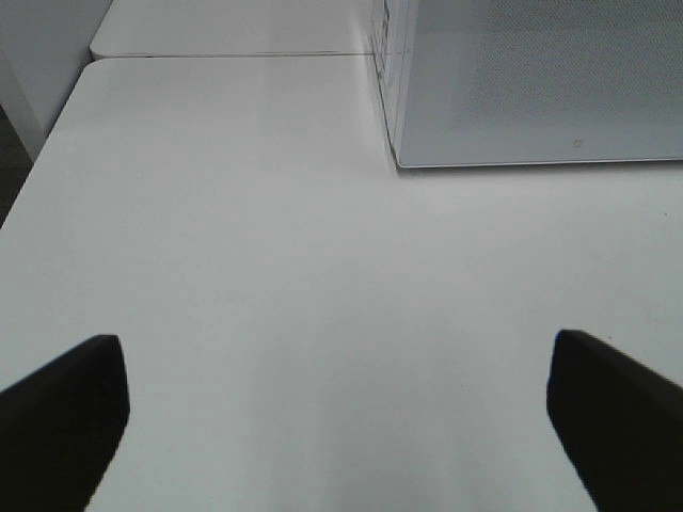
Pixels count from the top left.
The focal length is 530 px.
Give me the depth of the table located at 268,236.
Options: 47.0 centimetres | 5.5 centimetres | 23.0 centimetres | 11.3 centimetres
47.0 centimetres
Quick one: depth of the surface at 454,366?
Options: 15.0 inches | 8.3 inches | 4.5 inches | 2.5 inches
15.0 inches
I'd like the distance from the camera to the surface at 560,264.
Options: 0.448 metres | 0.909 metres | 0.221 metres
0.448 metres
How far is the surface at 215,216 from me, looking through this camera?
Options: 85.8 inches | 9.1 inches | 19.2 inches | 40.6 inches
19.2 inches
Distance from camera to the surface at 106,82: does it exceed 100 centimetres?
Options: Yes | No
No
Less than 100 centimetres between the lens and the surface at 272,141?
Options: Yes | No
Yes
